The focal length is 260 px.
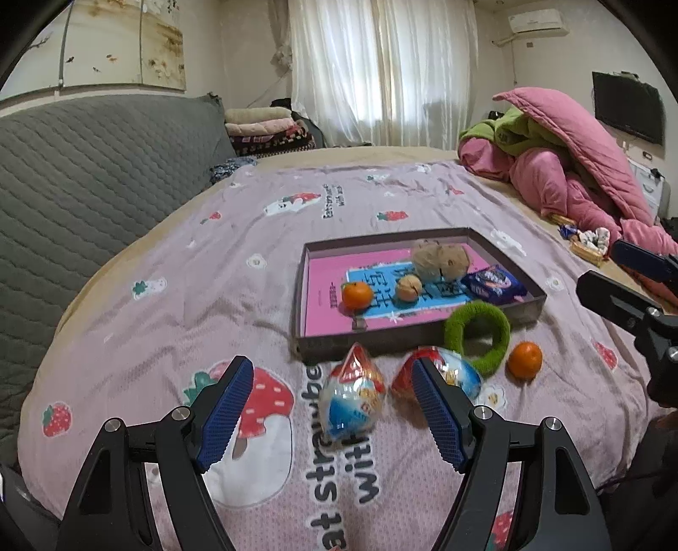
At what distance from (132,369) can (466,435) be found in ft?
1.09

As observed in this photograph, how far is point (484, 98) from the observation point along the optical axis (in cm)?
215.0

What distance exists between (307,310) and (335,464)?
0.642ft

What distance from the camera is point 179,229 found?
0.61 meters

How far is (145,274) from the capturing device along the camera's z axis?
0.43 metres

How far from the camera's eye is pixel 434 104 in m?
2.27

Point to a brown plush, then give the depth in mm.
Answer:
(441,259), 321 mm

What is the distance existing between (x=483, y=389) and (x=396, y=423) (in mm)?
94

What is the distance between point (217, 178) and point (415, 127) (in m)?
2.32

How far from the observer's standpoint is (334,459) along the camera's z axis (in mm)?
178

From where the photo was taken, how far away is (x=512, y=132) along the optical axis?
0.68 metres

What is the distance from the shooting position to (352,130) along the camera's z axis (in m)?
2.42

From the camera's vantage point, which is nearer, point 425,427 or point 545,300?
point 425,427

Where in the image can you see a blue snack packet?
(494,284)

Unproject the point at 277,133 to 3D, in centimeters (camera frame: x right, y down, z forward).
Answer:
(-42.7, -116.9, 166.5)

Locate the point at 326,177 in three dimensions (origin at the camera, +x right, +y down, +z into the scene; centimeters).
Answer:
(-3.0, -38.9, 84.7)

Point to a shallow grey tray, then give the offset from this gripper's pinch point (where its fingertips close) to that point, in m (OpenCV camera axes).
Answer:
(302, 297), offset (-0.040, -0.026, 0.195)

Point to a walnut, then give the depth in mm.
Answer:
(409, 288), 302 mm

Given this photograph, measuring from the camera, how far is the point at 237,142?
1.65m

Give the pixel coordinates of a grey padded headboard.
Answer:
(85, 170)

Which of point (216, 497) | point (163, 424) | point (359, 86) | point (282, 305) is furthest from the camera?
point (359, 86)

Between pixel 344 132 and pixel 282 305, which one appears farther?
pixel 344 132
